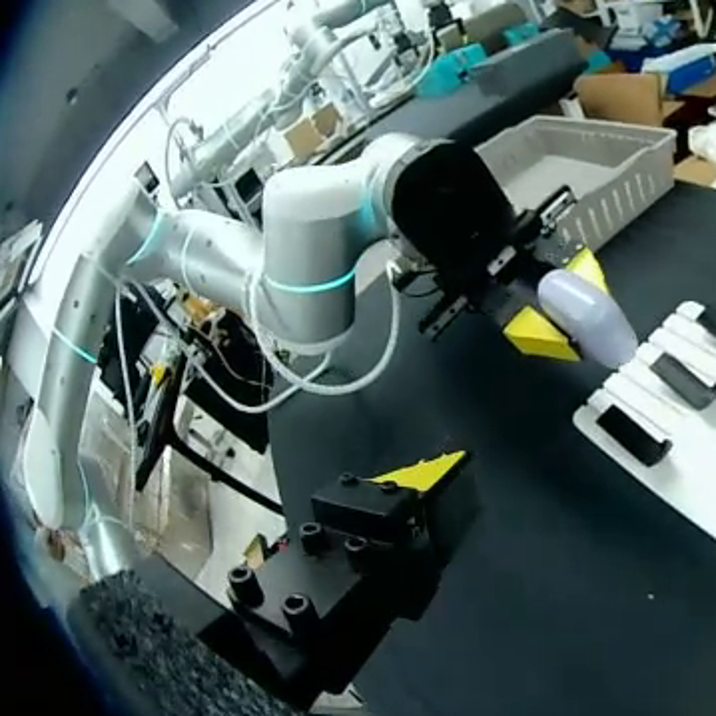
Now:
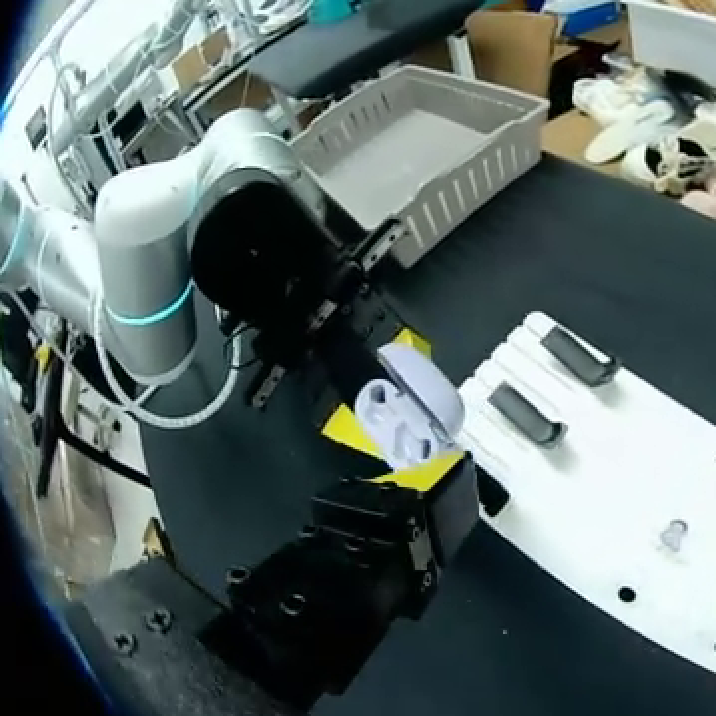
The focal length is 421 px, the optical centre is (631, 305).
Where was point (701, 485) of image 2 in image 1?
out of view
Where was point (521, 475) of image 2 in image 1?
[677, 436]
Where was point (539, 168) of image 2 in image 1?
[674, 192]
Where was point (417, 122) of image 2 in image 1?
[551, 165]
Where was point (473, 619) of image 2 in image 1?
[617, 582]
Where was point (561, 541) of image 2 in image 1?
out of view
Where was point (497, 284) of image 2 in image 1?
[648, 284]
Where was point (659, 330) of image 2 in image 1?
out of view
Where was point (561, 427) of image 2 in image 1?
out of view
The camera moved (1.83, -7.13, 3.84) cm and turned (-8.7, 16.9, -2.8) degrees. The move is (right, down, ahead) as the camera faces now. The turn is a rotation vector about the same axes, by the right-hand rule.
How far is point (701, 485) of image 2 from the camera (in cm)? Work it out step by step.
Same point in image 1: out of view, so can't triangulate
Depth: about 27.9 cm
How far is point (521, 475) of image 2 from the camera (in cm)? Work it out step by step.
Same point in image 1: (677, 436)
Lens distortion: too large to triangulate
Depth: about 28.0 cm
